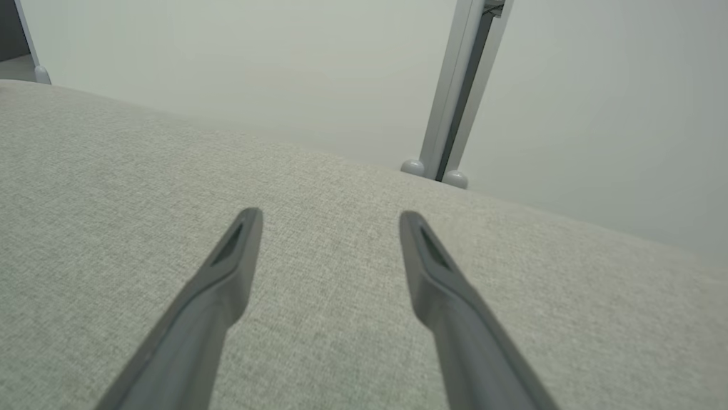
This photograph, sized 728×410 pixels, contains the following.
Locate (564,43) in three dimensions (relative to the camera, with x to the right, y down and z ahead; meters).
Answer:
(0.248, -0.201, 0.446)

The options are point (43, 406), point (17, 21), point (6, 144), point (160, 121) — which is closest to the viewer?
point (43, 406)

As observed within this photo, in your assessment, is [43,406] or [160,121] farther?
[160,121]

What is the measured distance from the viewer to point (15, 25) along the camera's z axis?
142.9 centimetres

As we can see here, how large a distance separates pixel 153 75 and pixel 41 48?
14.38 inches

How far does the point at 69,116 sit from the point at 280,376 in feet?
1.145

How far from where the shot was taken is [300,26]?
538 mm

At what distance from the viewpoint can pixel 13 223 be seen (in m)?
0.172

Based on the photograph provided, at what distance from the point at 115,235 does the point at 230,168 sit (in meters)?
0.101

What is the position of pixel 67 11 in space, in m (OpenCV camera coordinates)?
(-0.637, -0.418, 0.672)

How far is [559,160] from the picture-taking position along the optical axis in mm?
517

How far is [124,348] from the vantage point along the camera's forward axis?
0.419 ft

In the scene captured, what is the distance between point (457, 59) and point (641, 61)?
21.4 centimetres

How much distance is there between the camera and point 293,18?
535 mm

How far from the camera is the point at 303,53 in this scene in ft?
1.833

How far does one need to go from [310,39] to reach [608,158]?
463mm

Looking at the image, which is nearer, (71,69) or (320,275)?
(320,275)

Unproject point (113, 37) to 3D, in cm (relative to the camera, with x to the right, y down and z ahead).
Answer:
(-51.8, -34.8, 66.6)

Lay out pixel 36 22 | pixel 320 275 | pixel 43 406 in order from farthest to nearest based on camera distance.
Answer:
pixel 36 22 → pixel 320 275 → pixel 43 406

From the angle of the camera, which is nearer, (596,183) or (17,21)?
(596,183)

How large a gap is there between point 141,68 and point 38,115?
0.454 m

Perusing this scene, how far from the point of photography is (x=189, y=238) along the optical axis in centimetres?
18.4

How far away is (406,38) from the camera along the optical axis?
50.1 centimetres
